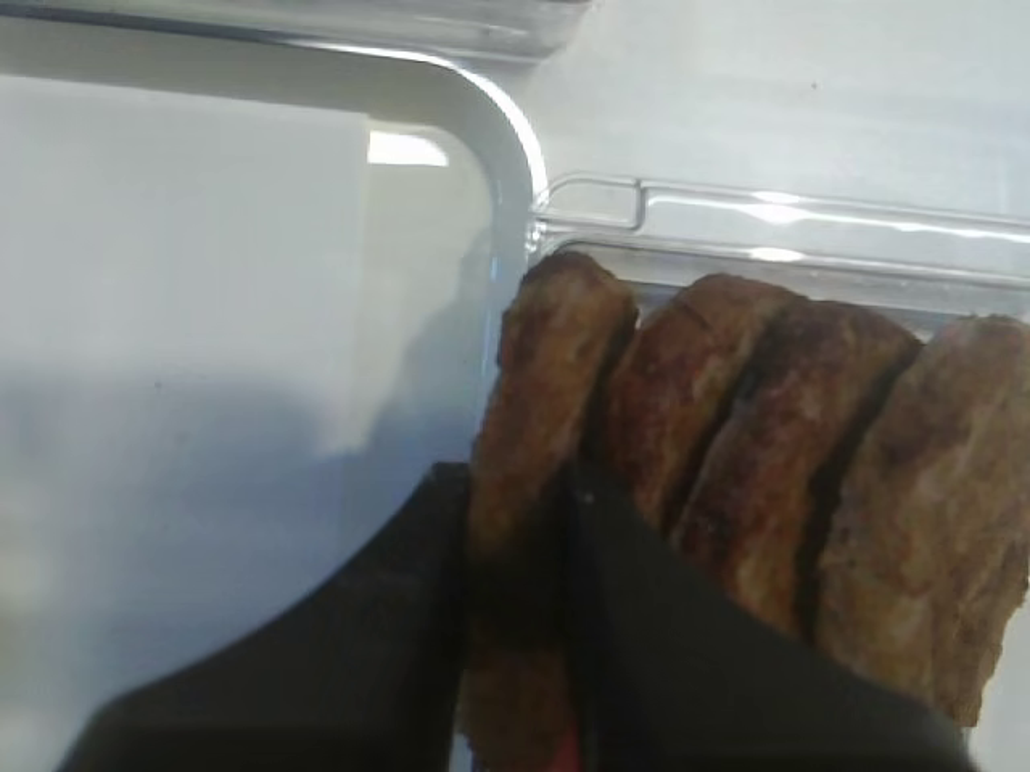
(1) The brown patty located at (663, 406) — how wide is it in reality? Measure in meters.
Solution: ~0.02 meters.
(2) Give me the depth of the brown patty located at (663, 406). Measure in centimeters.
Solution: ~13 centimeters.
